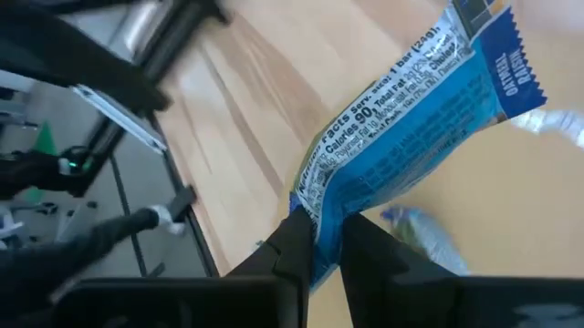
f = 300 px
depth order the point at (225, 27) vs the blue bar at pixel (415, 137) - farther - the point at (225, 27)
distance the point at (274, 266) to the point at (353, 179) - 0.040 m
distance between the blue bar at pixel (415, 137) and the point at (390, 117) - 0.010 m
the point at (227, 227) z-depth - 0.369 m
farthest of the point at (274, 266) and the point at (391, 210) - the point at (391, 210)
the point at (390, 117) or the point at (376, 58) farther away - the point at (376, 58)
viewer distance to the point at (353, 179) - 0.091 m
